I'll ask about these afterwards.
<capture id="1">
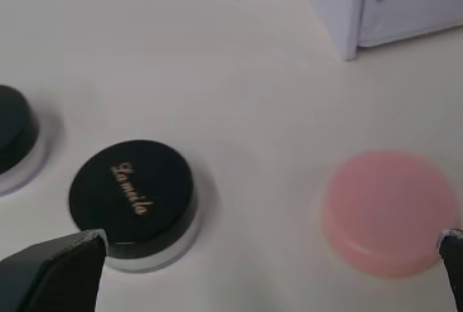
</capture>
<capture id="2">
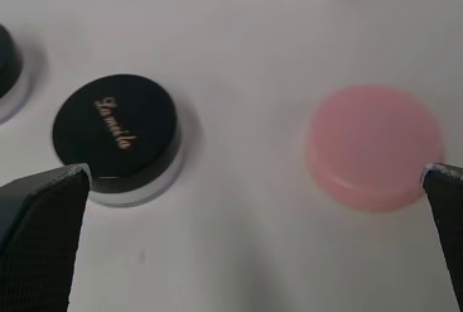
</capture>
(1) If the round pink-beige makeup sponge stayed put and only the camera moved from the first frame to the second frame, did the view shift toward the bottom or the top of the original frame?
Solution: the bottom
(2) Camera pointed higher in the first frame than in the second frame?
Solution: yes
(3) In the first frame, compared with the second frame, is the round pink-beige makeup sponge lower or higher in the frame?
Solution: lower
